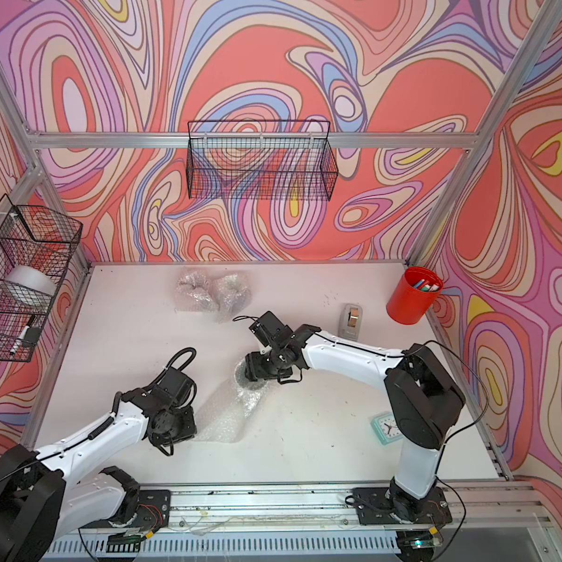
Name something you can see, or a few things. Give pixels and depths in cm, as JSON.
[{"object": "bubble wrap sheet around mug", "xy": [196, 291], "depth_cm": 101.3}]
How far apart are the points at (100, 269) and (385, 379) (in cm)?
101.3
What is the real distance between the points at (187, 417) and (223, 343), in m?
0.284
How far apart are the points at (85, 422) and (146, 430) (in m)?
0.104
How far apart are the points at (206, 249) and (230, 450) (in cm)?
67.7
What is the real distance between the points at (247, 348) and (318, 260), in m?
0.473
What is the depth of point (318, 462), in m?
0.833
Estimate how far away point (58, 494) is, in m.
0.411
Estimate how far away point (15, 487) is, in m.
0.462
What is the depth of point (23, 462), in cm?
43.1
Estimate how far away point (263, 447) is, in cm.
83.0
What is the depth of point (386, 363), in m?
0.528
